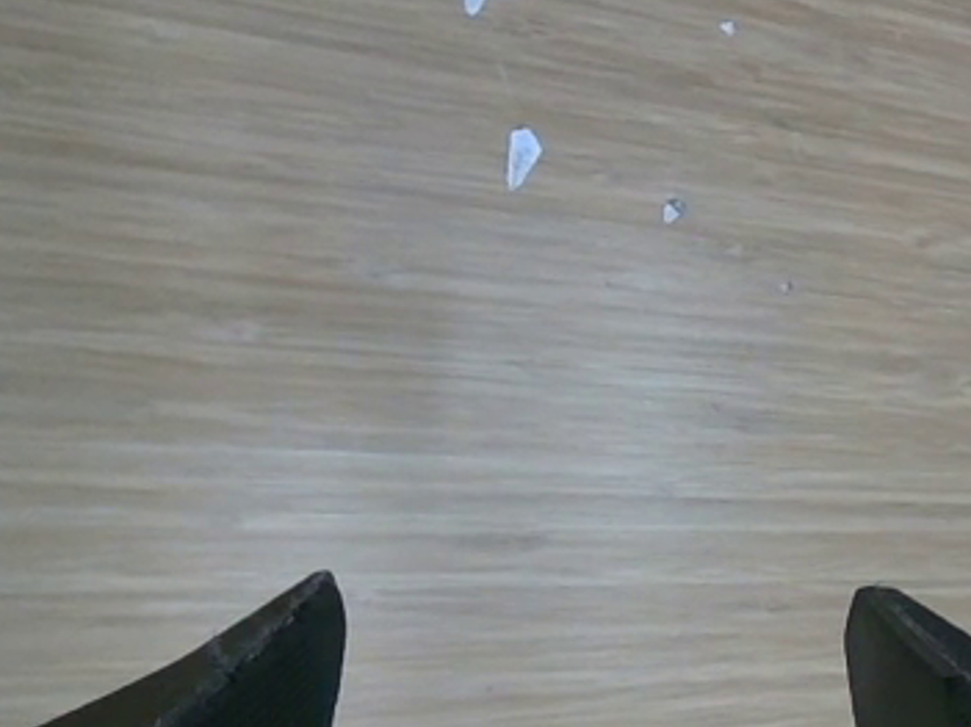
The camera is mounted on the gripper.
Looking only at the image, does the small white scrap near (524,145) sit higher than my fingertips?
yes

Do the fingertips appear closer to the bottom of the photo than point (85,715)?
no

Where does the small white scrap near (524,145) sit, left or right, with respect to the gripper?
left

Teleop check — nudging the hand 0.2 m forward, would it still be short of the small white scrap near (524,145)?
no

